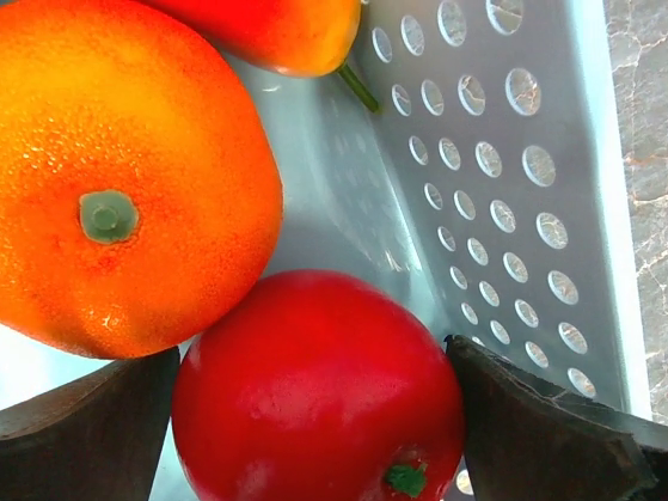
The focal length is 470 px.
Operator: In a coordinate system for this image where y increases upward, would the orange-green fruit @ <67, 101> get a higher y value than the red fruit @ <317, 389>? Format: JSON
Robot: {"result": "yes"}
Operator: If the orange-green fruit @ <67, 101> tows the red fruit @ <317, 389> behind it, which way is the pair heading in the image, right or left? Format: JSON
Robot: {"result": "left"}
